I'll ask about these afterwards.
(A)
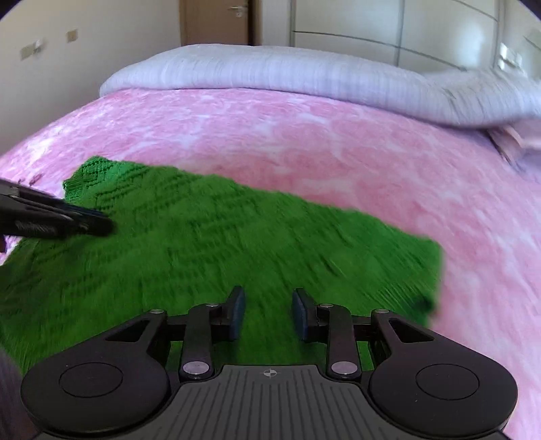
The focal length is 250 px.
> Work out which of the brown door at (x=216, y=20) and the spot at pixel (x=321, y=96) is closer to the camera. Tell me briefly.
The nearer one is the spot at pixel (x=321, y=96).
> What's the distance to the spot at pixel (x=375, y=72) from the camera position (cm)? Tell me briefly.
I'd say 55.2 cm.
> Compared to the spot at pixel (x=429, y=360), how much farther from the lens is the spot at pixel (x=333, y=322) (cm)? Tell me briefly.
Something like 3.0 cm.
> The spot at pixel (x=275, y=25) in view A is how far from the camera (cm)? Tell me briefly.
Maybe 151.7 cm.
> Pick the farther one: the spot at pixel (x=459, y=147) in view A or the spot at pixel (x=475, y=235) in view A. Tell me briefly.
The spot at pixel (x=459, y=147) in view A is further away.
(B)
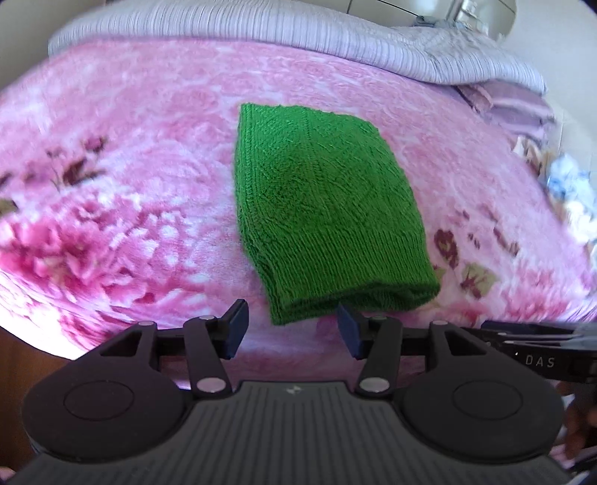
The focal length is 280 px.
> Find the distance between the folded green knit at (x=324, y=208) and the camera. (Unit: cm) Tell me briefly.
Estimated at 25.5 cm.
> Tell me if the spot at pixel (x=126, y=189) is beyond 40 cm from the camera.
nope
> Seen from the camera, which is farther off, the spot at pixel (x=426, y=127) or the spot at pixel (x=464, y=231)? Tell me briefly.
The spot at pixel (x=426, y=127), it's more distant.
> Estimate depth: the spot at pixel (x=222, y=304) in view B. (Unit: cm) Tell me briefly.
Looks like 22.5 cm.
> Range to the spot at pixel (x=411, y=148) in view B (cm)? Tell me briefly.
Maybe 46.5 cm.
